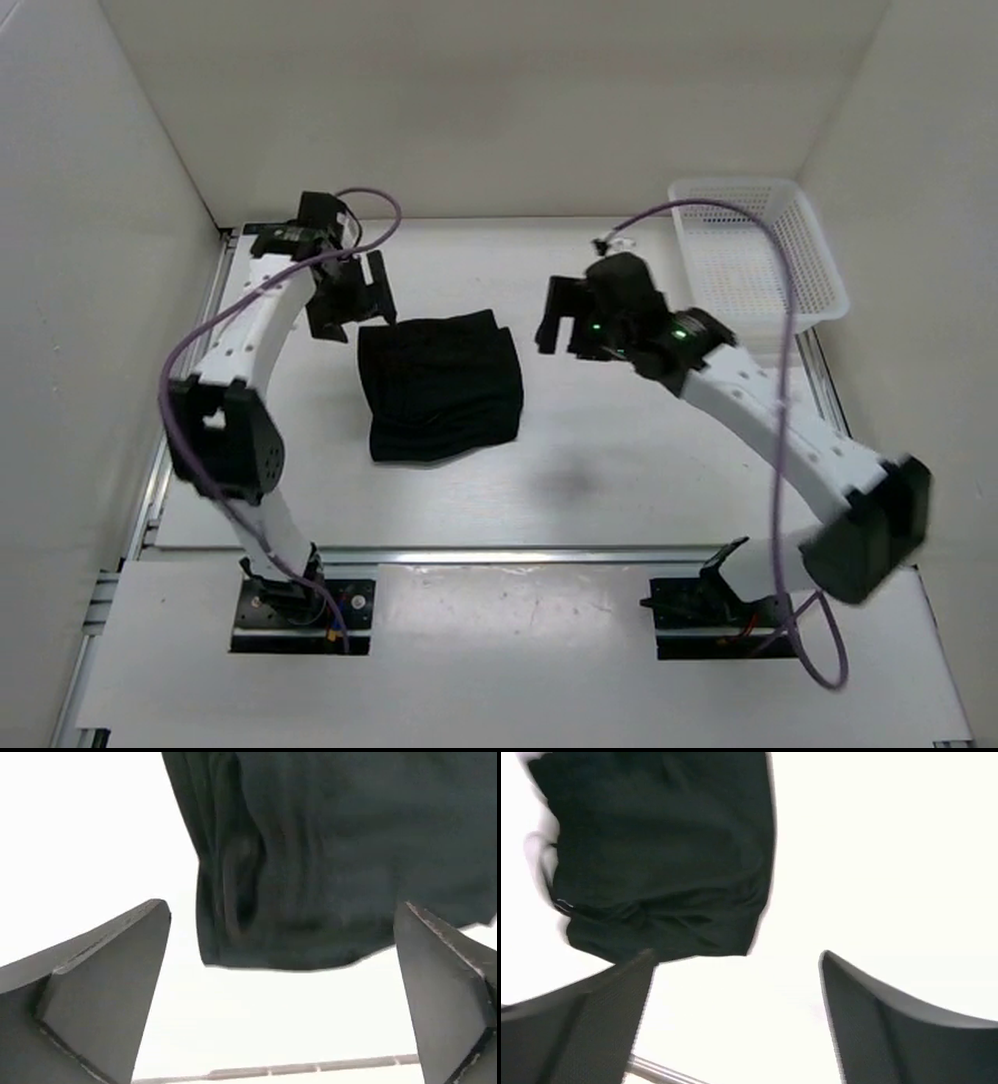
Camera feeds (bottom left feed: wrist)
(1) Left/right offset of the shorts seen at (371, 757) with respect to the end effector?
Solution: 0.049 m to the right
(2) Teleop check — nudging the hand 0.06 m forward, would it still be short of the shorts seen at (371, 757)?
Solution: Yes
